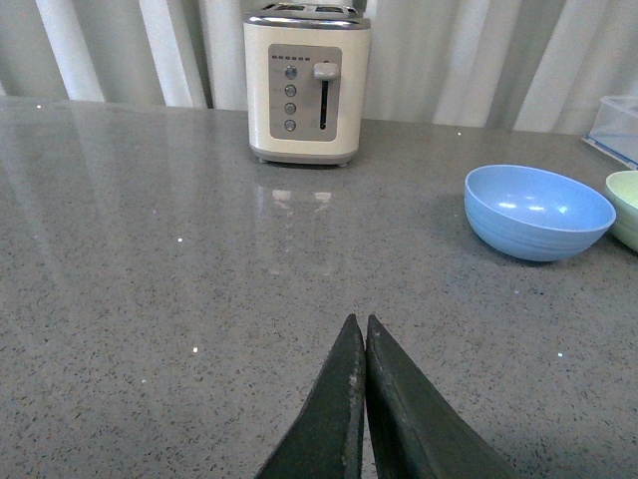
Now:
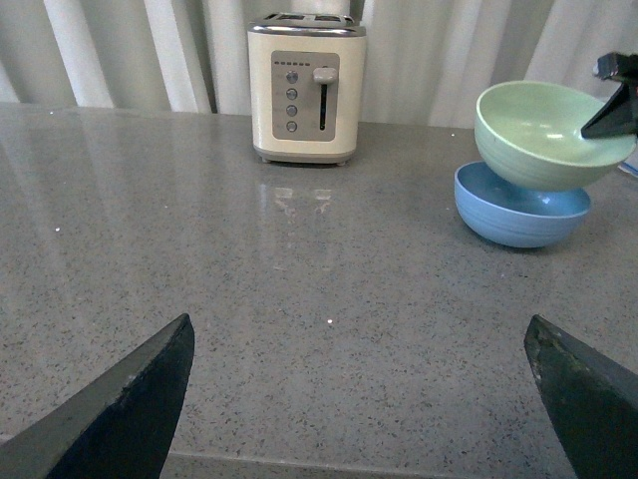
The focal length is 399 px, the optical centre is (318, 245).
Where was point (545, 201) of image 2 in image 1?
[562, 210]
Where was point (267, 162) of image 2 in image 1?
[264, 162]
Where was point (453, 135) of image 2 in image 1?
[459, 134]
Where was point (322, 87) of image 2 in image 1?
[323, 83]
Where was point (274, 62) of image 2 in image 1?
[272, 56]
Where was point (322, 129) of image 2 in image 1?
[322, 128]
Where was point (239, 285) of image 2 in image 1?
[231, 303]
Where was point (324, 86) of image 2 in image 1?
[325, 82]
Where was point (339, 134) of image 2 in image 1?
[340, 133]
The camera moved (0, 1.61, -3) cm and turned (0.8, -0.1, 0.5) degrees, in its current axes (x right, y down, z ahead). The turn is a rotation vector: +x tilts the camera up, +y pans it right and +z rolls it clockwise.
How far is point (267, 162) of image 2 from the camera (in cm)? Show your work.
Same point in image 1: (264, 162)
Lens distortion: small
Without the rotation = (264, 162) rotated by (-0.8, 0.1, -0.5) degrees = (264, 168)
Shift in y = 168 − 162 = 6 px, too small to triangulate
Depth ≈ 60.0 cm
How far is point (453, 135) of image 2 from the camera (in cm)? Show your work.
Same point in image 1: (459, 134)
Lens distortion: small
Without the rotation = (459, 134) rotated by (-0.8, 0.1, -0.5) degrees = (458, 139)
Shift in x = 458 − 453 = 5 px, too small to triangulate
Depth ≈ 76.8 cm
